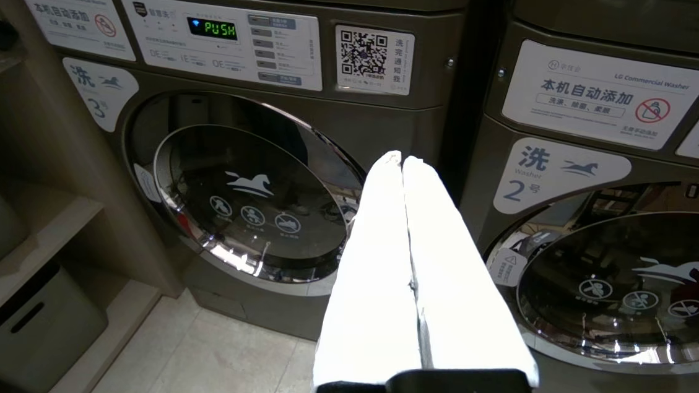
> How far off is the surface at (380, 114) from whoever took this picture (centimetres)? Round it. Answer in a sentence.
The surface at (380, 114) has a depth from the camera of 59cm.
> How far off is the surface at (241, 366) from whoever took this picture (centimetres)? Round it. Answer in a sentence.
The surface at (241, 366) has a depth from the camera of 119cm.
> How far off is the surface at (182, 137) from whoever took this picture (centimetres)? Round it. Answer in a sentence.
The surface at (182, 137) has a depth from the camera of 75cm.
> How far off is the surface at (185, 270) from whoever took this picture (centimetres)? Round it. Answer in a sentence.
The surface at (185, 270) has a depth from the camera of 114cm.
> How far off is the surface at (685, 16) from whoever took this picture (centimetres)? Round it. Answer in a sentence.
The surface at (685, 16) has a depth from the camera of 38cm.
